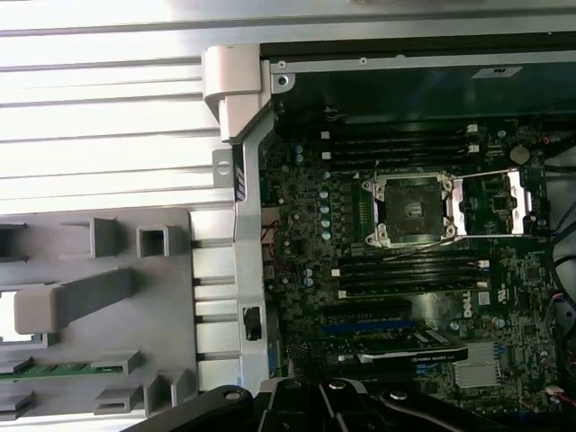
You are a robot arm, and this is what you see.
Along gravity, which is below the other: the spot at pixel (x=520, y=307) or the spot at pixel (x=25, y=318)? The spot at pixel (x=520, y=307)
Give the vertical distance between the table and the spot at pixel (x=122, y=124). About 0.0 cm
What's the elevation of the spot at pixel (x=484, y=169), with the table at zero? About 2.2 cm
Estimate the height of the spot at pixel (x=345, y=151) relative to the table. About 2.4 cm
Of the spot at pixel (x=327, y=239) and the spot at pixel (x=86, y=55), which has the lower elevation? The spot at pixel (x=86, y=55)
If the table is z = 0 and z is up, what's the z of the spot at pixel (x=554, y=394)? About 2.4 cm
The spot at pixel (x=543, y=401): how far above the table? About 2.0 cm
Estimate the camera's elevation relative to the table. About 38.3 cm
